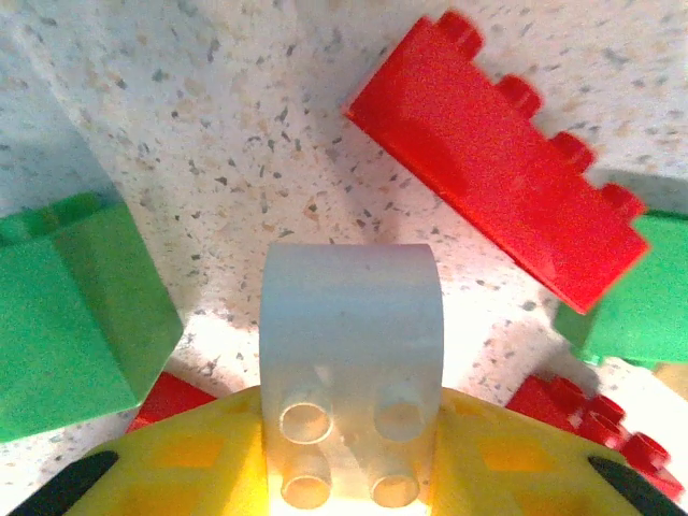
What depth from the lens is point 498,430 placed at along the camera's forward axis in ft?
0.228

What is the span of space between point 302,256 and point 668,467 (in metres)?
0.155

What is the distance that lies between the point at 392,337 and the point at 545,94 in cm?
7.3

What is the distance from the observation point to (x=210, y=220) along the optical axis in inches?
4.17

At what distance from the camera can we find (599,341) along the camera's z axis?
0.353 feet

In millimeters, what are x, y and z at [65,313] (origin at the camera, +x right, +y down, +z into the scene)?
(-53, 11, 78)

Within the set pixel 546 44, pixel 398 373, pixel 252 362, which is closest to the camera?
pixel 398 373

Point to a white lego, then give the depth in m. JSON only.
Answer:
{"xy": [349, 333], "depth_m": 0.073}

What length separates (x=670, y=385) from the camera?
0.123 meters

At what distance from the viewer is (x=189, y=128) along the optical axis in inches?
3.87

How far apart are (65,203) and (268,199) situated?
4.4cm

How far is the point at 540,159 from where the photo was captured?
0.075 metres

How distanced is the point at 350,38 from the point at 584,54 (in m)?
0.056

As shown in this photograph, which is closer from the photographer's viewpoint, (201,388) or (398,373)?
(398,373)

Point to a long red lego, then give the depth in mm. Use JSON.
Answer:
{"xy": [495, 161], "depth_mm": 75}

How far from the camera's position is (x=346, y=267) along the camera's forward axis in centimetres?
8.1

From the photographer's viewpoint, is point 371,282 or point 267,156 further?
point 267,156

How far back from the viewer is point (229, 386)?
0.401ft

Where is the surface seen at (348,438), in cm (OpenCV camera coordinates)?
(0.1, 3.3, 7.6)
